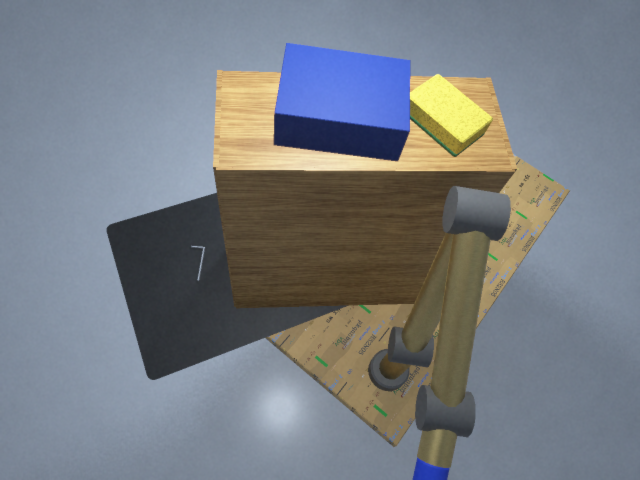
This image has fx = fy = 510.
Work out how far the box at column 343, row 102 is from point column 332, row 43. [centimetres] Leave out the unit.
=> 205.2
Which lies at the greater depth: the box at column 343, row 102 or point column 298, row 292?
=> point column 298, row 292
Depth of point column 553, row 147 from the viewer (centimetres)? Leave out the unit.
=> 234.3
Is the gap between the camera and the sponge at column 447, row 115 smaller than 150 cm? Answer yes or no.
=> yes
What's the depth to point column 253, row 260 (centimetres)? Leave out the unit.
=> 88.5
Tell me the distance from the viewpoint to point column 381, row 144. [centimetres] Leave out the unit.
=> 64.4
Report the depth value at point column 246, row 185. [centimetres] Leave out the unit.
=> 67.5
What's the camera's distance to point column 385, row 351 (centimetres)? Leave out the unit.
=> 104.7
